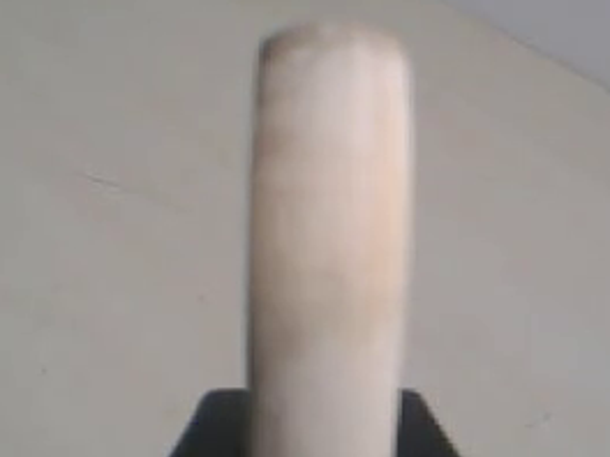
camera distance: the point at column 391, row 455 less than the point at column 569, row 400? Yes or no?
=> yes
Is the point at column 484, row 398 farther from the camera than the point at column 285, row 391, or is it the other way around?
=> point at column 484, row 398
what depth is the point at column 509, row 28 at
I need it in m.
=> 0.82
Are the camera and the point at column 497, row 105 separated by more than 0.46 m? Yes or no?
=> yes
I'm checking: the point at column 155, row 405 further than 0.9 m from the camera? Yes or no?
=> no
